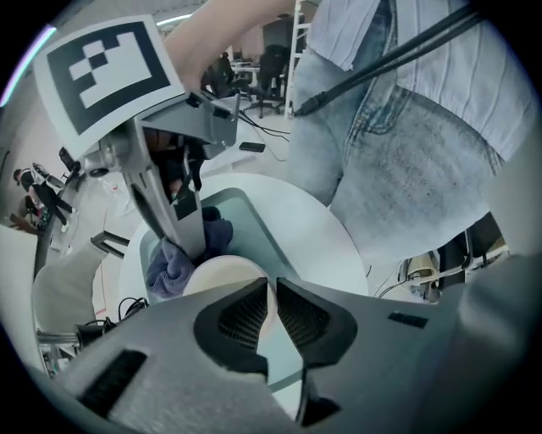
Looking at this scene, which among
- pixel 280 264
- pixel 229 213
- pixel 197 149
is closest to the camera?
pixel 197 149

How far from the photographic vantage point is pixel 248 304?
73 millimetres

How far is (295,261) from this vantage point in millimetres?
197

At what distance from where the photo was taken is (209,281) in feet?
0.398

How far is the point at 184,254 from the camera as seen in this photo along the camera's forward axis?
9.1cm

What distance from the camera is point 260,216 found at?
9.14 inches

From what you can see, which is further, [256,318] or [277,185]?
[277,185]

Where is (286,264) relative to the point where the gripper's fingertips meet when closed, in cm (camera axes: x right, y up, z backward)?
(1.7, -2.2, -8.1)

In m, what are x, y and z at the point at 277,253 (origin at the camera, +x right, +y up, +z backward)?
(0.011, -0.060, -0.197)

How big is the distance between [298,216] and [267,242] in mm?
78

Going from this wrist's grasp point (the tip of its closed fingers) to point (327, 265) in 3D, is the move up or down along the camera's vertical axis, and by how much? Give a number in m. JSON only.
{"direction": "down", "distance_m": 0.029}

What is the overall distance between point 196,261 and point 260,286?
0.235 feet

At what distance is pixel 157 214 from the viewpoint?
0.071 meters

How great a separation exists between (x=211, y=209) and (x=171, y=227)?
0.298 feet

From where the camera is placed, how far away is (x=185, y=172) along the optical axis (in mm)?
79

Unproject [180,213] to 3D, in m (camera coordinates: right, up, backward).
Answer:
(-0.063, 0.002, -0.080)

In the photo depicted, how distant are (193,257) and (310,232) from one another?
184mm

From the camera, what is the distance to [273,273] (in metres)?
0.182

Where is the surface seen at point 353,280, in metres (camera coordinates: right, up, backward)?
(0.142, -0.110, -0.182)

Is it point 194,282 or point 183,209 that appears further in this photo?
point 194,282

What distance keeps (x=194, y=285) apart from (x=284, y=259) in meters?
0.131

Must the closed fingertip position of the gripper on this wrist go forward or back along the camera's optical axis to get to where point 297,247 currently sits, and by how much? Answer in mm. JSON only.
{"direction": "forward", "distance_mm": 98}

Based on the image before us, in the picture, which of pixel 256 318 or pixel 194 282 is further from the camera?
pixel 194 282

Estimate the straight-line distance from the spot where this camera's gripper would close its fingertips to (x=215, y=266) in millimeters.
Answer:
67

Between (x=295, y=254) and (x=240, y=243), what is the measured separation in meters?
0.092

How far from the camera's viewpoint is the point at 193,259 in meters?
0.113

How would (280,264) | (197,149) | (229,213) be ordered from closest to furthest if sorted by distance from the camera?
(197,149), (280,264), (229,213)
